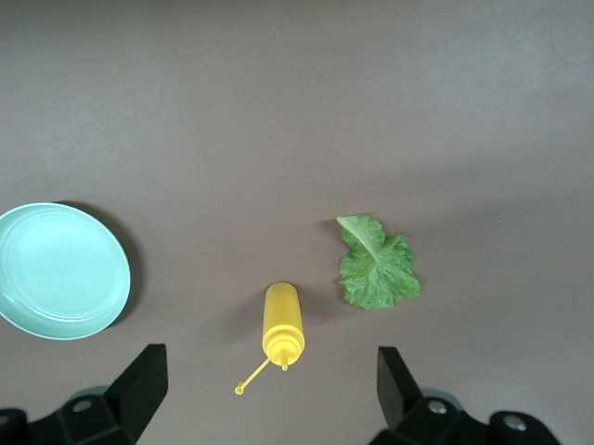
Prompt: If the picture were reflected across its vertical centre line, is the green lettuce leaf at pixel (376, 268) then to the right or left of the yellow squeeze bottle at pixel (283, 340)?
a) left b) right
Response: a)

Prompt: Reading the image line by line, starting at the top like a page of text, which of the yellow squeeze bottle at pixel (283, 340) or the green lettuce leaf at pixel (376, 268) comes earlier?
a) the green lettuce leaf b) the yellow squeeze bottle
Response: a)

Prompt: In a swap of the yellow squeeze bottle at pixel (283, 340) and the green lettuce leaf at pixel (376, 268), is the yellow squeeze bottle at pixel (283, 340)'s trip across the image toward the right or left?
a) left b) right
Response: b)

Prompt: Suppose the wrist-camera picture is spun 180 degrees. Of the yellow squeeze bottle at pixel (283, 340) or the green lettuce leaf at pixel (376, 268), which ends up closer to the image's top?
a) the green lettuce leaf b) the yellow squeeze bottle
Response: b)

